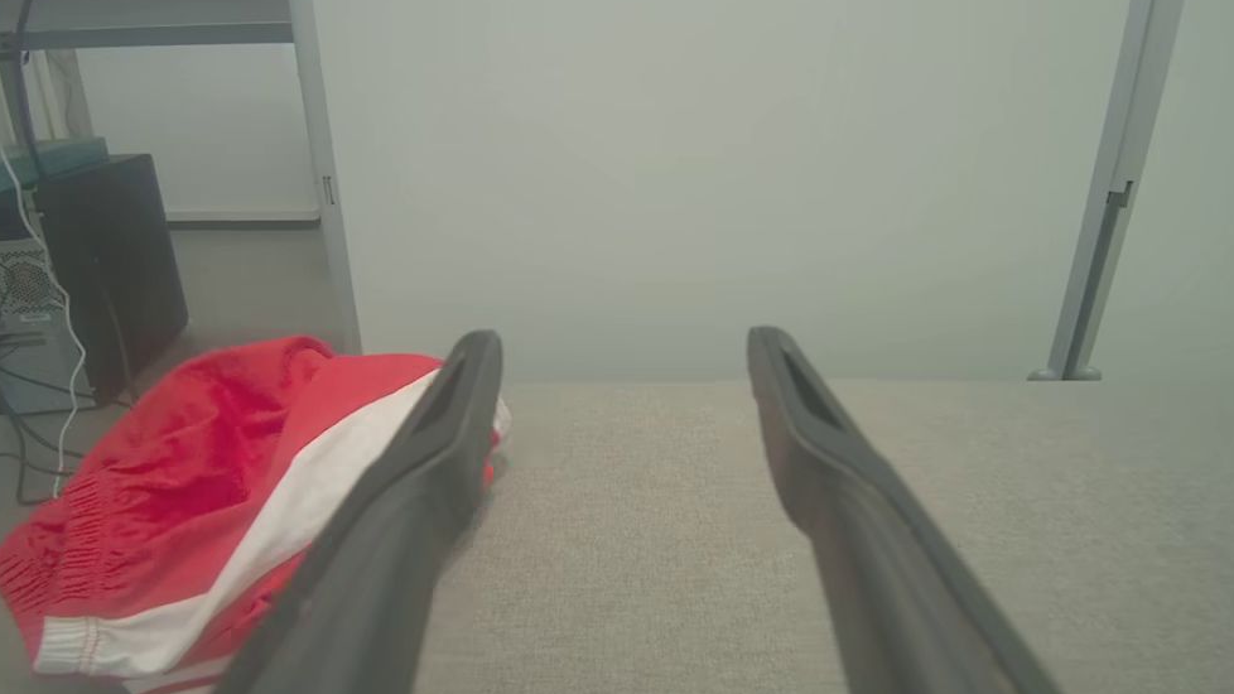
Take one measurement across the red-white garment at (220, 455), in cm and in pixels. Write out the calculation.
Real size ≈ 17.3 cm
Edges: (63, 673), (306, 338)
Size in pixels = √((306 − 63)² + (673 − 338)²) = 414 px
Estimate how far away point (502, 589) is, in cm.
30.6
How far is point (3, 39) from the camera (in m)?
0.748
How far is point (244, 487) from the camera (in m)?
0.283
